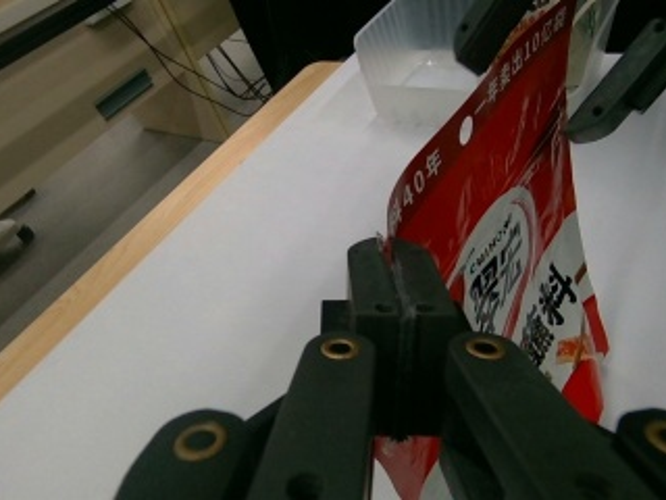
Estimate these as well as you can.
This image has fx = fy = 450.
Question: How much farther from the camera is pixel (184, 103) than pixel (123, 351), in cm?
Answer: 135.9 cm

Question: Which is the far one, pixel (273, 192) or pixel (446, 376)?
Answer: Pixel (273, 192)

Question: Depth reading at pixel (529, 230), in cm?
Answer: 17.3 cm

